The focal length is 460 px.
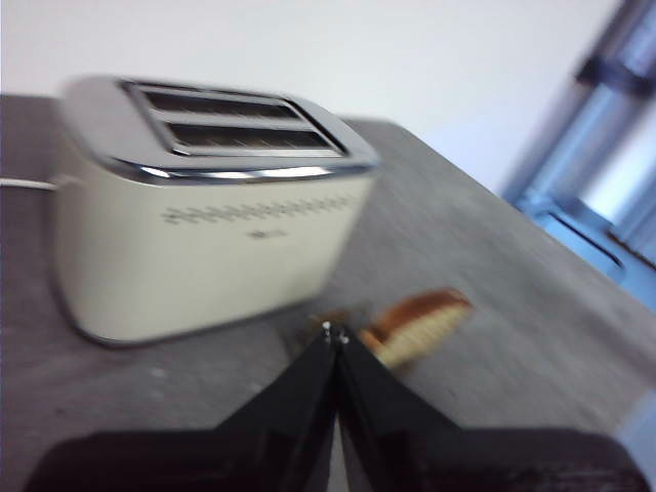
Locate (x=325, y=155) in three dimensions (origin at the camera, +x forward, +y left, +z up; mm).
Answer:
(390, 9, 77)

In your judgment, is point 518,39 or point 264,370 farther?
point 518,39

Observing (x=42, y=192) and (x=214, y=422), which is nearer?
(x=214, y=422)

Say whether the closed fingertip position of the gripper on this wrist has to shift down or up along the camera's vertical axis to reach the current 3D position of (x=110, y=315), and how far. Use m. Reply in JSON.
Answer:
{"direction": "down", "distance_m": 0.024}

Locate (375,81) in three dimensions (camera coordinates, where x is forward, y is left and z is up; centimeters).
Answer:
(105.7, -9.0, 37.4)

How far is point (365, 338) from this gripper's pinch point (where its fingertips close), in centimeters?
21.6

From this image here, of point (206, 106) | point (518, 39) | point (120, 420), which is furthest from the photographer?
point (518, 39)

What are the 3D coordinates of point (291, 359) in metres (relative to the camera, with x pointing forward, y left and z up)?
(0.439, 0.042, -0.106)

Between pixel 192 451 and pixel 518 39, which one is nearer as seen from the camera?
pixel 192 451

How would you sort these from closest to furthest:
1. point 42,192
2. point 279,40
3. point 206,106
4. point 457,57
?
point 206,106 → point 42,192 → point 279,40 → point 457,57

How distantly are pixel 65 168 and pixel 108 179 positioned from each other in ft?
0.22

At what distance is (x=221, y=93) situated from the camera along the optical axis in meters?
0.42

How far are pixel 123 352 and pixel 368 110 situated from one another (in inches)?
33.96

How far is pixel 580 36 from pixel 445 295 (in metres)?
1.39

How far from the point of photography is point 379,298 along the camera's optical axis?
56.0 cm

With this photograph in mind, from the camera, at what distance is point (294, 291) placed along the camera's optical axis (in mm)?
455

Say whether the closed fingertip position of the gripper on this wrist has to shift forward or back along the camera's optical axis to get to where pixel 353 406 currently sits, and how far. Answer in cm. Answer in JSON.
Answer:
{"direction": "back", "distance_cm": 3.9}

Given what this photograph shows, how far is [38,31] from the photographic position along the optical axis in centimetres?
63.5

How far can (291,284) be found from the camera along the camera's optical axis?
1.449 ft

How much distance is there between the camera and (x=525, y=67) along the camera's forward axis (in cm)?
133.7

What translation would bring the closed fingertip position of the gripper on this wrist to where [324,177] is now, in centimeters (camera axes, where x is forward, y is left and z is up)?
(23.8, 0.9, 8.2)

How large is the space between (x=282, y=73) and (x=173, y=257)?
66.8 cm

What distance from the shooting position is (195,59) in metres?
0.79

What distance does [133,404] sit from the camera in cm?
35.3

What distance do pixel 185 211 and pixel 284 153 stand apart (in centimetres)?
9.5

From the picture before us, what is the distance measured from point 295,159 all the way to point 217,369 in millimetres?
192

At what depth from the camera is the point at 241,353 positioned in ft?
1.39
